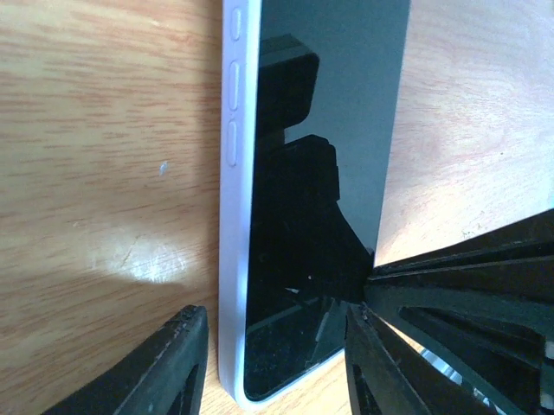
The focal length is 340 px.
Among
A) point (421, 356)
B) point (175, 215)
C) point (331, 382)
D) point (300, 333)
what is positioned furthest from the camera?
point (331, 382)

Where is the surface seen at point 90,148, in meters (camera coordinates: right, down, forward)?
(-0.041, -0.013, 0.075)

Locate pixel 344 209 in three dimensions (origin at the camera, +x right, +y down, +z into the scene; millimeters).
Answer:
(26, 2, 124)

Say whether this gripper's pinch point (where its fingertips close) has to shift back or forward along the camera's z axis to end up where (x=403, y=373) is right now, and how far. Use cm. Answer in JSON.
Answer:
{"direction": "back", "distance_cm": 3.5}

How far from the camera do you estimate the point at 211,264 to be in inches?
4.01

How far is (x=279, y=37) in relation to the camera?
0.09 meters

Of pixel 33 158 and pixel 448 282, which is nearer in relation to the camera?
pixel 33 158

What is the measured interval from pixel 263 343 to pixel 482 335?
0.08m

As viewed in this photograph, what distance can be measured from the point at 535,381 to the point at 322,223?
0.284ft

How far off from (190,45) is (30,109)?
4.0 centimetres

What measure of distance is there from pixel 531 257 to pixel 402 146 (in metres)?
0.08

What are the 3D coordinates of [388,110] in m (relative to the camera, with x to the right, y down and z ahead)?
(0.044, -0.037, 0.132)

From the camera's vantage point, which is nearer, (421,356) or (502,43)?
(421,356)

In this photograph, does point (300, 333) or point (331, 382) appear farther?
point (331, 382)

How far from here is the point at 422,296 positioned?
0.12 meters

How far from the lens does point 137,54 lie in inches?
3.09

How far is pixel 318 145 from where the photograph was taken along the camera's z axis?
4.19 inches

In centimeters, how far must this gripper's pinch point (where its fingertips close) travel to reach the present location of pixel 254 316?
0.9

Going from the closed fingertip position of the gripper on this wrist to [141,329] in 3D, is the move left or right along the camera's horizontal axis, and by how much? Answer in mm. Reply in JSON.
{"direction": "left", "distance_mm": 36}

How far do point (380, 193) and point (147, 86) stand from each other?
9.7 cm

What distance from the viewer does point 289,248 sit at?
10.7 cm

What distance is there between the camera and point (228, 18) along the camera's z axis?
0.269 feet

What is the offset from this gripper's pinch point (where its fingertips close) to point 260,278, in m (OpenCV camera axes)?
(-0.005, -0.012, 0.005)

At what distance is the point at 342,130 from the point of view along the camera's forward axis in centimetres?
11.4

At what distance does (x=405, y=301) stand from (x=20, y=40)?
132 mm

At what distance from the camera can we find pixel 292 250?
0.353 feet

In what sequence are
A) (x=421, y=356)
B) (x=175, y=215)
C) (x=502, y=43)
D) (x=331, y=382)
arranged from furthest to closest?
(x=502, y=43), (x=331, y=382), (x=175, y=215), (x=421, y=356)
